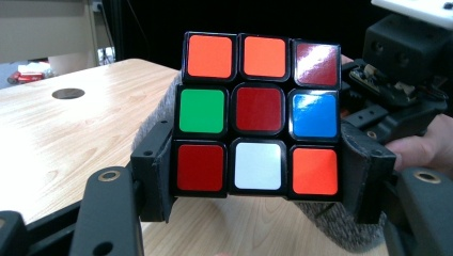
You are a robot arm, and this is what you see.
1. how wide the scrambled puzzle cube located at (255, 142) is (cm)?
Something like 6.1 cm.
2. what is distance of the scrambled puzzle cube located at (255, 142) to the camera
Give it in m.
The scrambled puzzle cube located at (255, 142) sits about 0.085 m away.
